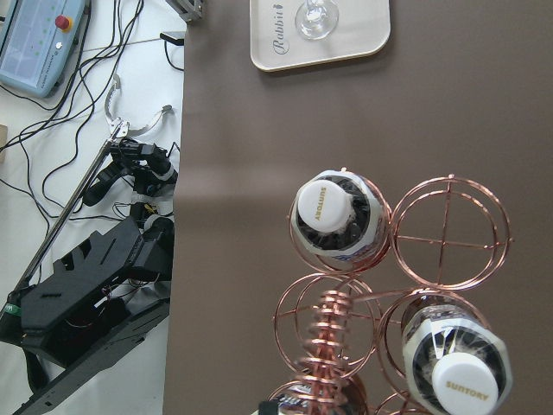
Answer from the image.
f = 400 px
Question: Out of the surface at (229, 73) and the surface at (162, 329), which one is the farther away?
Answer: The surface at (162, 329).

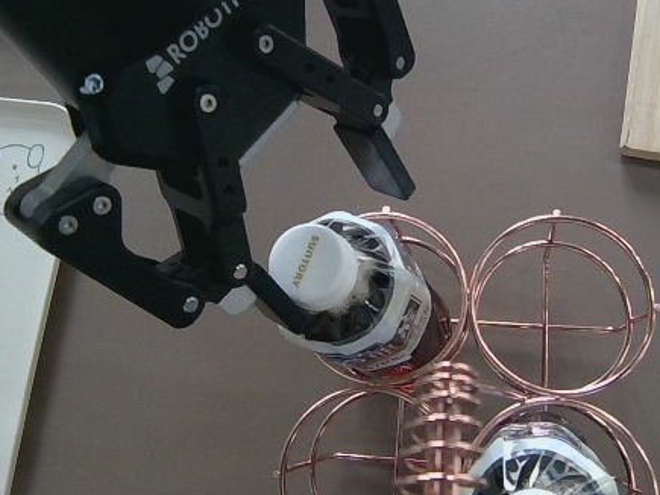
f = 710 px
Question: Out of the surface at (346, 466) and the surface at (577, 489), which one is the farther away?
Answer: The surface at (346, 466).

